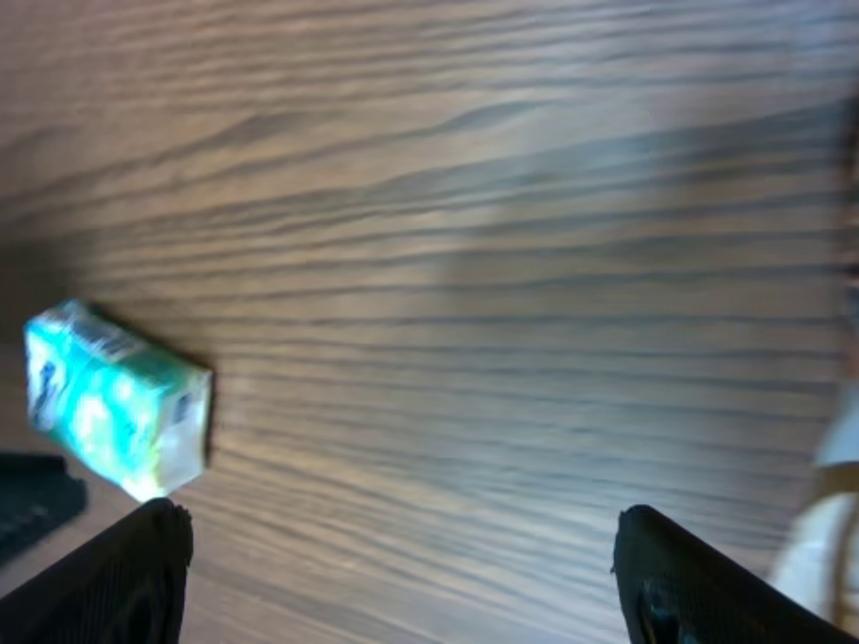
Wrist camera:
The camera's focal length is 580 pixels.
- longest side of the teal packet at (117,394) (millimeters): 77
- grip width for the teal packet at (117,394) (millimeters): 51
